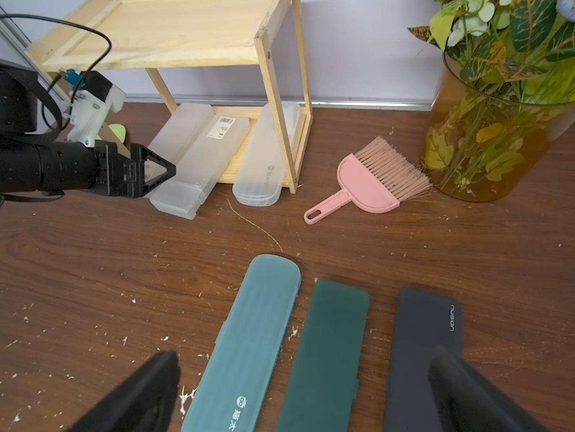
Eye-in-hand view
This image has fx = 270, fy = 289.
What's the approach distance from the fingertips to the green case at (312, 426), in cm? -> 9.4 centimetres or so.
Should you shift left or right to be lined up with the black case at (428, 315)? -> My answer: right.
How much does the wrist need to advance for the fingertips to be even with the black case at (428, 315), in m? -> Estimated 0.171 metres.
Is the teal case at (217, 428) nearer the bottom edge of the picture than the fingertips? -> Yes.
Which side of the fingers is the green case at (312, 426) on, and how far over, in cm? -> From here, 1.7 centimetres right.
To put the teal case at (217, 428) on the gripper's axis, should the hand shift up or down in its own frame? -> The gripper should go down.
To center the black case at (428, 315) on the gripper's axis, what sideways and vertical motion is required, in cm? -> Move 15.3 centimetres right and 15.2 centimetres down.
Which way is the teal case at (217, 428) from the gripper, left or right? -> Left.
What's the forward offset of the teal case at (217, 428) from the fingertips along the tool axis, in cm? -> It's 10.0 centimetres.
